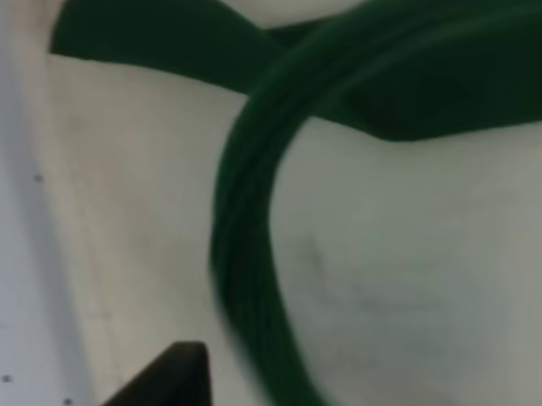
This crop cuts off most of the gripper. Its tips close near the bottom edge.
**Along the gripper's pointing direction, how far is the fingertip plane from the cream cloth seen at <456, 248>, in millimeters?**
Looks like 131 millimeters.

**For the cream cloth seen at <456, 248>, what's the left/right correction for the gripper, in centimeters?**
For the cream cloth seen at <456, 248>: 2.9 centimeters right.

